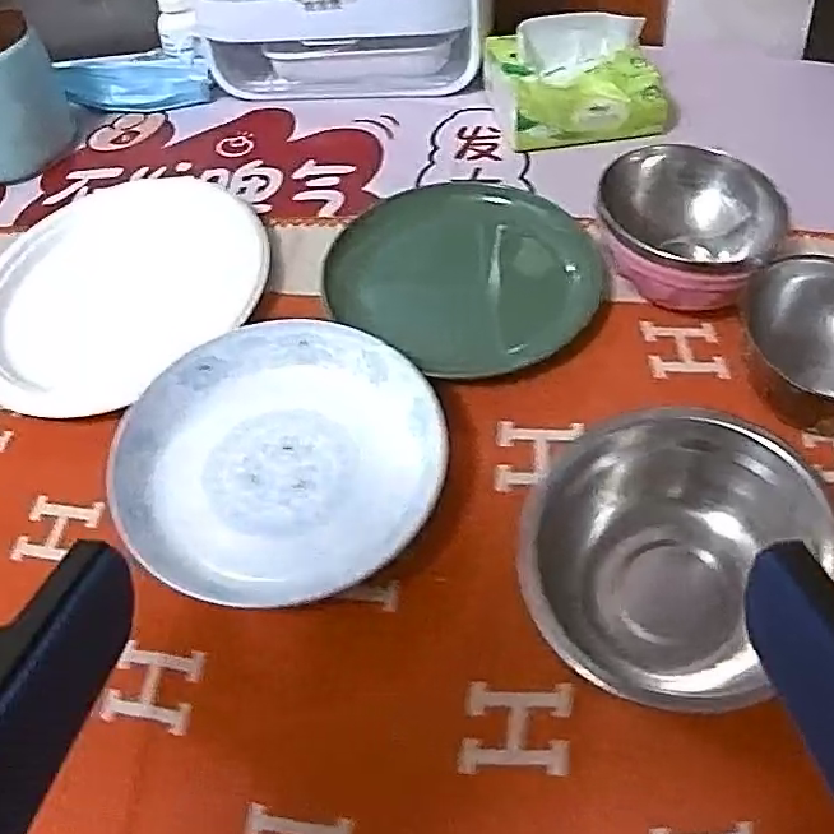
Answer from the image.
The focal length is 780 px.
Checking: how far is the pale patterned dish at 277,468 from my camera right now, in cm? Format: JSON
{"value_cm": 41.2}
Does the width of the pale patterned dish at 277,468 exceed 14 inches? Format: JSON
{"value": false}
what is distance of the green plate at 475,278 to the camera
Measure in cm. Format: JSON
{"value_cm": 50.7}
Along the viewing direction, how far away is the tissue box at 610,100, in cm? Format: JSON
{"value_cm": 58.5}
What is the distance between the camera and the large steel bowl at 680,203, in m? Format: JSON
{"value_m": 0.490}
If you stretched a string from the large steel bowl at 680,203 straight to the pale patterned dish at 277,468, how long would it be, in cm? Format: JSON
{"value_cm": 30.2}
